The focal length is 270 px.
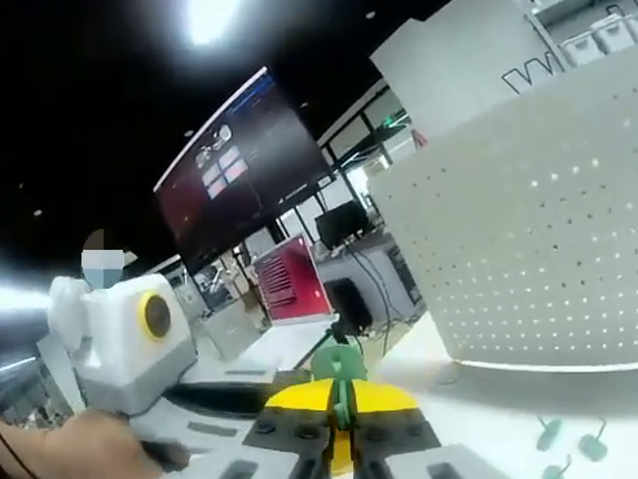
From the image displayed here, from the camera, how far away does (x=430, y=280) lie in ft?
1.327

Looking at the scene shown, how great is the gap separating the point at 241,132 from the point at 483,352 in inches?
28.37

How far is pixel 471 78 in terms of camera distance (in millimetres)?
2015

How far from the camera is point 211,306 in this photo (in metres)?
4.978

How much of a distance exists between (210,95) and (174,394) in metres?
2.822

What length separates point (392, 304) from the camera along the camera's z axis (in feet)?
8.557

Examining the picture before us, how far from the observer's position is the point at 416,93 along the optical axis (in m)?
2.498

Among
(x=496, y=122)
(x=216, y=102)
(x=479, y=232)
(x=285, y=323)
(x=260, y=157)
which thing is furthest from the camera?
(x=216, y=102)

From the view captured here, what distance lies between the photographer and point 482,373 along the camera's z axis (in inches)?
14.39

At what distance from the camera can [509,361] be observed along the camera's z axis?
327mm

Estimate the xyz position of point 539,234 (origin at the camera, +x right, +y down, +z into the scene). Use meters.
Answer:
(0.244, -0.008, 0.234)

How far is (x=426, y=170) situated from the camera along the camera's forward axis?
326 mm

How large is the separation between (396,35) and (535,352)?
3179mm

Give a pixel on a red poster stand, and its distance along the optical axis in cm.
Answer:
(291,285), 80.4 cm

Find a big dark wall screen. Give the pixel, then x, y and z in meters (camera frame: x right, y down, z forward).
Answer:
(234, 183), at (-0.225, -0.150, 0.697)

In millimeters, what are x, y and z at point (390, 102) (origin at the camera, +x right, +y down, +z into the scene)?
(993, -1990, 3525)

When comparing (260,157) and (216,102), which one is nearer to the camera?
(260,157)

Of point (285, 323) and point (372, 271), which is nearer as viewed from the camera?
point (285, 323)

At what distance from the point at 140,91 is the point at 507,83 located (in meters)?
3.228
